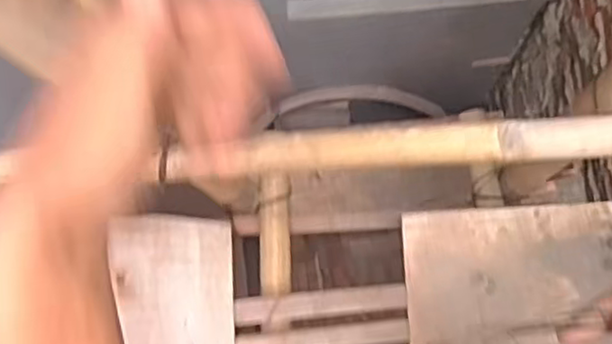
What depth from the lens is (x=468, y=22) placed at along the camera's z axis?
6.865 ft

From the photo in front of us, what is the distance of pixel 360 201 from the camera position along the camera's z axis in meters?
2.30

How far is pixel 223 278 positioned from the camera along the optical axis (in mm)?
1290

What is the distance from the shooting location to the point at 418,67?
2.23 meters

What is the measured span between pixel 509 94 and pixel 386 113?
18.80 inches

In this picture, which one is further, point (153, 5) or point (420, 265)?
point (420, 265)

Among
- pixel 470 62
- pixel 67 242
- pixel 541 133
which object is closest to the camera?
pixel 67 242

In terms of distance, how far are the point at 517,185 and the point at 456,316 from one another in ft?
0.99

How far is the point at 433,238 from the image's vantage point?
1289mm

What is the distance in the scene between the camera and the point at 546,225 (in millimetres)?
1289

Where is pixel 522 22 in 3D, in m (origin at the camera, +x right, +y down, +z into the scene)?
(0.678, -0.469, 2.056)

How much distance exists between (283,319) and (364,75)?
1.12 meters

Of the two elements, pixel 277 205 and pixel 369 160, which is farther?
pixel 277 205

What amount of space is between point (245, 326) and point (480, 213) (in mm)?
498

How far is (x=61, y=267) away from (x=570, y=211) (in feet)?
3.89

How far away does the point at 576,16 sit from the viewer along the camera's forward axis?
5.096ft

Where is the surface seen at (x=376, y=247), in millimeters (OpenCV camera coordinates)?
(283, 297, 2705)

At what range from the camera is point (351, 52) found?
2.15 m

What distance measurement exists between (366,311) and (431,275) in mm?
141

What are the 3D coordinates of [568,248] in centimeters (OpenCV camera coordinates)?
(50.4, 14.7, 128.2)

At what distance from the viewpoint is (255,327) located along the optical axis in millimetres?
1322

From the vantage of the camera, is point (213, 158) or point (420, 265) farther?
point (420, 265)

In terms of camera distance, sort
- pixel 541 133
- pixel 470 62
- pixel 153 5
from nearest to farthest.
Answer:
pixel 153 5 < pixel 541 133 < pixel 470 62
